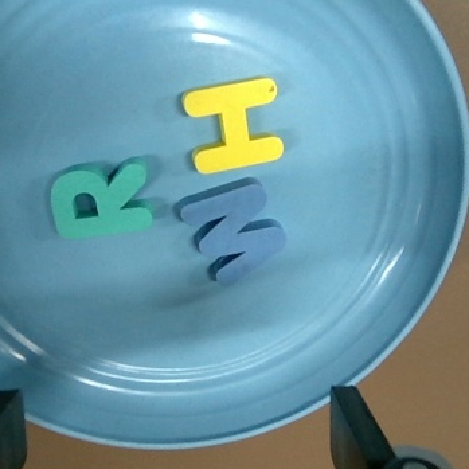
How far must the end effector travel sideways and vertically to aim directly at the blue plate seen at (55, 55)? 39 millimeters to the left / 107 millimeters up
From the fingertips, how far forward (along the gripper axis) is the blue plate? 16 millimeters
